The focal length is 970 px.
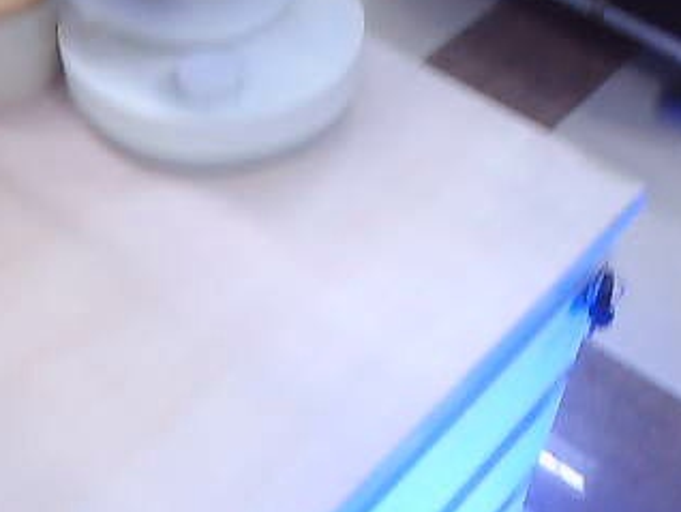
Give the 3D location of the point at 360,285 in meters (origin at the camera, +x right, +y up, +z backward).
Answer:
(0.012, -0.018, -0.581)

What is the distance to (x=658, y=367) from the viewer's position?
4.927ft

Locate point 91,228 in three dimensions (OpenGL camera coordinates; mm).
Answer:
(-154, 17, -604)

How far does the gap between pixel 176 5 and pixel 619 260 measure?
119.1cm

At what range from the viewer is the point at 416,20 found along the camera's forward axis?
80.53 inches

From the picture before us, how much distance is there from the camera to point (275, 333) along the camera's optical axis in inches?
21.86

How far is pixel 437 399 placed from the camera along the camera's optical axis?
1.740 ft

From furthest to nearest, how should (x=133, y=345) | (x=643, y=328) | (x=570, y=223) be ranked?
(x=643, y=328) → (x=570, y=223) → (x=133, y=345)

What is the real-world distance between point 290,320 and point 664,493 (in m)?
0.977

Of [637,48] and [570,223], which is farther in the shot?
[637,48]

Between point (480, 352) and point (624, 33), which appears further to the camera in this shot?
point (624, 33)

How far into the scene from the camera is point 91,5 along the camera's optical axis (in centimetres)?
60.5

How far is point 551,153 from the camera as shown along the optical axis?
2.177 feet

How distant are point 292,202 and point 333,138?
0.067 m

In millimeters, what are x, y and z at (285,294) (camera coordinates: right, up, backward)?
(-32, -23, -575)

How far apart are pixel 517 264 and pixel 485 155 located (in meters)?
0.098

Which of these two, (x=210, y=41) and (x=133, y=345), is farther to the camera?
(x=210, y=41)

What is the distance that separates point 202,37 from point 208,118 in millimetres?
59

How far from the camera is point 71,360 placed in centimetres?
53.8

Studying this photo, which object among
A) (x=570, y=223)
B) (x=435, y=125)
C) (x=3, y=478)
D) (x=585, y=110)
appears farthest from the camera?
(x=585, y=110)

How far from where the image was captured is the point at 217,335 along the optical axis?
0.554 meters

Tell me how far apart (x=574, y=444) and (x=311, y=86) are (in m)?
0.940

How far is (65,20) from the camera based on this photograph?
0.650 meters
